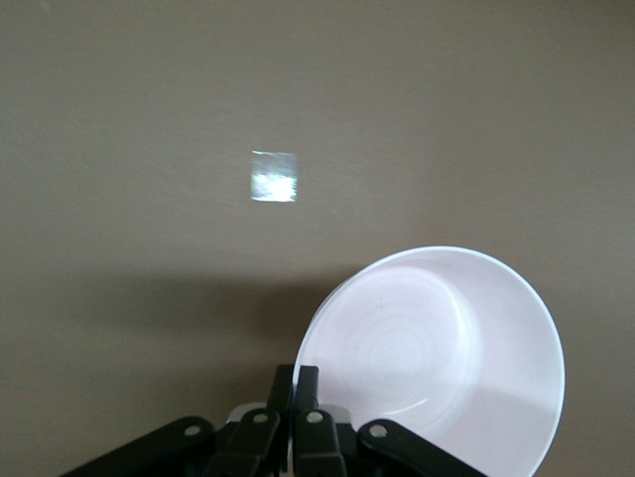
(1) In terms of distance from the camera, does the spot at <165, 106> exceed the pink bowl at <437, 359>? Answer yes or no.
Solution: Yes.
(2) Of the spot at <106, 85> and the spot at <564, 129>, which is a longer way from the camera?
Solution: spot at <564, 129>
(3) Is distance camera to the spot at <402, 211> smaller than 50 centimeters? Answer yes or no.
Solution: Yes.
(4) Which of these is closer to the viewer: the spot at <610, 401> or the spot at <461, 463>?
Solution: spot at <461, 463>
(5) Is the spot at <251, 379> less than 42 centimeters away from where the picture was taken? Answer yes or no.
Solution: Yes.
